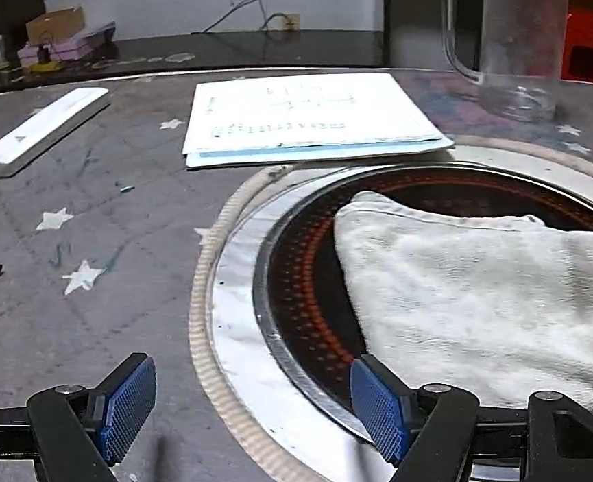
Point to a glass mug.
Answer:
[524, 46]

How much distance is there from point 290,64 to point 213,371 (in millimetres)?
1680

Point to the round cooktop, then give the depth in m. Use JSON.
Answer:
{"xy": [229, 299], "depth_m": 0.234}

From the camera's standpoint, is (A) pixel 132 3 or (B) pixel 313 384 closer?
(B) pixel 313 384

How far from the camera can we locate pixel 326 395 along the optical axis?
19.0 cm

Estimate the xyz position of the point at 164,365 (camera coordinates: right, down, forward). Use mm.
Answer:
(-52, 50, 197)

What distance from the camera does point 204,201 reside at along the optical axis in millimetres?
297

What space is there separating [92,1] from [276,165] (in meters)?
2.232

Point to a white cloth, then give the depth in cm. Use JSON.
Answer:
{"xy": [496, 293], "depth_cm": 21.8}

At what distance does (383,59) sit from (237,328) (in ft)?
5.778

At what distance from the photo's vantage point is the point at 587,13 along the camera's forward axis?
1769 millimetres

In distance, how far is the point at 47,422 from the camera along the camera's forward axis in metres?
0.079

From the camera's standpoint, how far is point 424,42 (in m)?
2.019

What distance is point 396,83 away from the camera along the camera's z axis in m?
0.455

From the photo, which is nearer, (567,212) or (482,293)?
(482,293)

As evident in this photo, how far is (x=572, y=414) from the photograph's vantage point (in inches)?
3.16

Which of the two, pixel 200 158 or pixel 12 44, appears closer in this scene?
pixel 200 158

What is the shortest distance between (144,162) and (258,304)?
164 millimetres

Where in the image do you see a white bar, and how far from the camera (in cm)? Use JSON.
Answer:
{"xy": [44, 131], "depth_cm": 36.7}

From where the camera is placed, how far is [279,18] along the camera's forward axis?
213.4 cm

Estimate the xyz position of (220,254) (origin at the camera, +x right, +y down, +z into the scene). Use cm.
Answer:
(-3.9, 0.7, 26.1)
